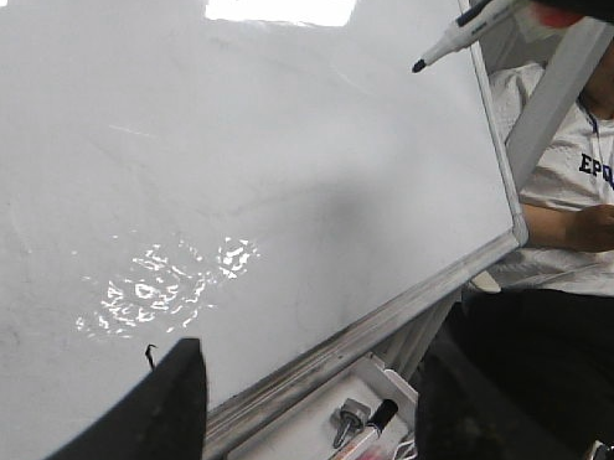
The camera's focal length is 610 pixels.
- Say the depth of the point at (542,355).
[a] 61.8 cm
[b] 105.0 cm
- [b]
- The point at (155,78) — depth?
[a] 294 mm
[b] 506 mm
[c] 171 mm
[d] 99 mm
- [a]
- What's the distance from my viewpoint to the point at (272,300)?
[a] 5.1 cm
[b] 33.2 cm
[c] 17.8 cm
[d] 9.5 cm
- [b]
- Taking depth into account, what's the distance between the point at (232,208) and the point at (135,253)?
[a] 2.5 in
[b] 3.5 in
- [a]
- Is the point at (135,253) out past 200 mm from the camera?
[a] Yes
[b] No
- [a]
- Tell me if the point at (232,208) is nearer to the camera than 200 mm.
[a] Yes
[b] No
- [b]
